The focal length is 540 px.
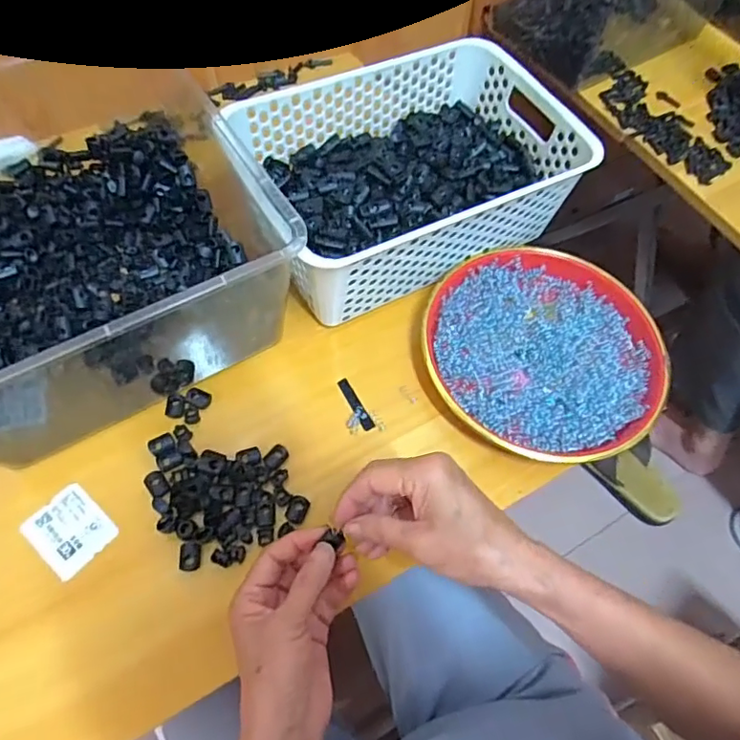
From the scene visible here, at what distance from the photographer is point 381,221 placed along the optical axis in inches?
19.21

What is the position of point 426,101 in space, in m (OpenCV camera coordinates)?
(0.062, -0.294, 0.588)

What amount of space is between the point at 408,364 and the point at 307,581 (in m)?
0.223

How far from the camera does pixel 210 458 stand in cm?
43.4

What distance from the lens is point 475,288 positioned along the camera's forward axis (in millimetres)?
527

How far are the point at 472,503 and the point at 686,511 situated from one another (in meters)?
0.833

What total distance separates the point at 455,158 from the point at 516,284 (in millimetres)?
139

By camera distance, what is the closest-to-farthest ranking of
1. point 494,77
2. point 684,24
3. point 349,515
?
point 349,515 < point 494,77 < point 684,24

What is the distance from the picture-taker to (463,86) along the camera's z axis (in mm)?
589

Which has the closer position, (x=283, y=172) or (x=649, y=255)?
(x=283, y=172)

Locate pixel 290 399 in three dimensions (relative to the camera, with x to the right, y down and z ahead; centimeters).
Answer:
(-7.0, 2.6, 47.4)

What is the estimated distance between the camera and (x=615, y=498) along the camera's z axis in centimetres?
97.6

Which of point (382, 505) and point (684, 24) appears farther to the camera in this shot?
point (684, 24)

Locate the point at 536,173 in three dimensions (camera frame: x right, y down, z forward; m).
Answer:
(0.176, -0.208, 0.568)

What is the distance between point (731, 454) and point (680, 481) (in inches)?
16.04

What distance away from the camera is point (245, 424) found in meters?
0.458

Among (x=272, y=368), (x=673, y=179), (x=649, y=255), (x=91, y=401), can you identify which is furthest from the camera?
(x=649, y=255)

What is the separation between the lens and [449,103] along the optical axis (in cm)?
60.2

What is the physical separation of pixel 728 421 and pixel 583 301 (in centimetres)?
51.7

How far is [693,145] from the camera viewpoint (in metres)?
0.657

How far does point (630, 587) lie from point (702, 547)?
142 millimetres

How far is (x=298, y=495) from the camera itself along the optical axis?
429 millimetres

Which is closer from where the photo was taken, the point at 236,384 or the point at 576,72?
the point at 236,384
